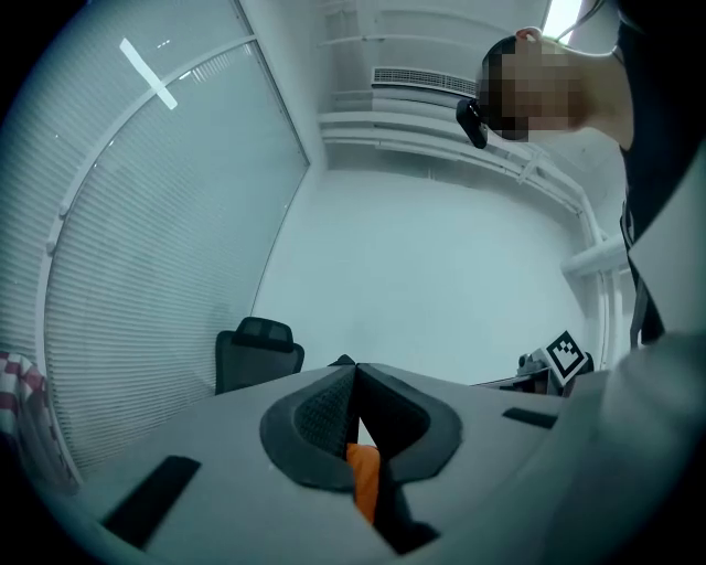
Any chair in view?
yes
What is the depth value of the surface at column 474, row 289? I need it in cm.
around 114.1 centimeters
